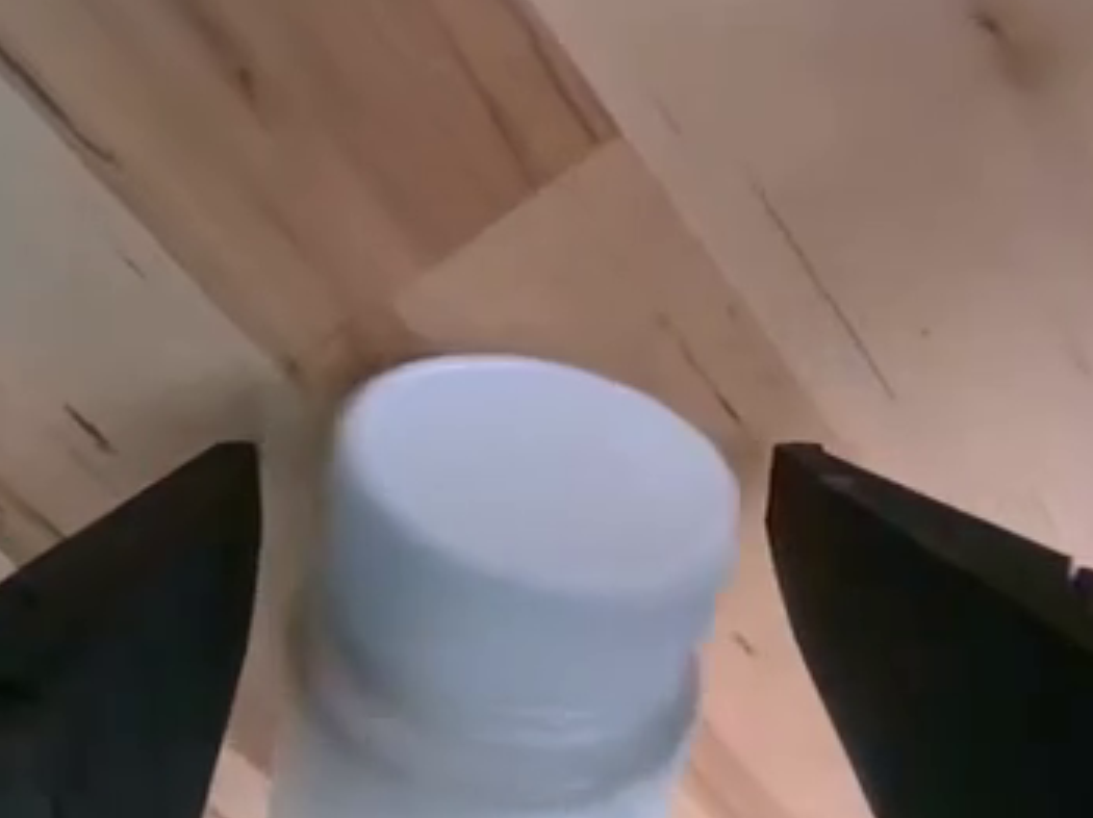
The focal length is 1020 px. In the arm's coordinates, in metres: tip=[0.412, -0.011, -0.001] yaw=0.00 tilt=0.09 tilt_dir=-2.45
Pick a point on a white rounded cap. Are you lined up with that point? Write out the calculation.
White rounded cap: pixel (529, 560)
Spot straight below the gripper: (534, 480)
Gap right in the picture ~ 0.000 m
Gap up in the picture ~ 0.000 m
Picture right, in the arm's axes = (cos(yaw), sin(yaw)) = (cos(0.00), sin(0.00)) = (1.000, 0.000)
Picture up, in the arm's axes = (-sin(yaw), cos(yaw)) = (0.000, 1.000)
Move = gap right * picture right + gap up * picture up = 0.000 * (1.000, 0.000) + 0.000 * (0.000, 1.000) = (0.000, 0.000) m
New position = tip + move = (0.412, -0.011) + (0.000, 0.000) = (0.412, -0.011) m
Distance to move = sqrt(0.000**2 + 0.000**2) = 0.000 m
Lined up (within 0.02 m)? 0.000 < 0.02, so yes
